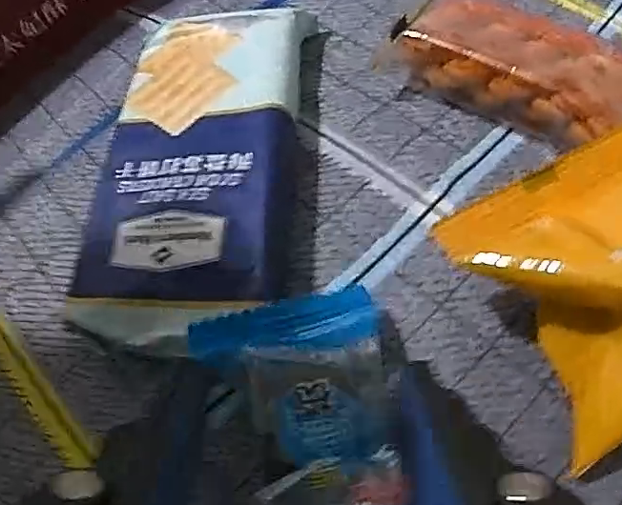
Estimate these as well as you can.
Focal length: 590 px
measured depth of the spot at (563, 29) (cm): 16.0
measured depth of the spot at (152, 72) (cm): 17.9
measured depth of the spot at (115, 268) (cm): 14.2
measured depth of the spot at (122, 187) (cm): 15.5
measured depth of the spot at (412, 394) (cm): 10.5
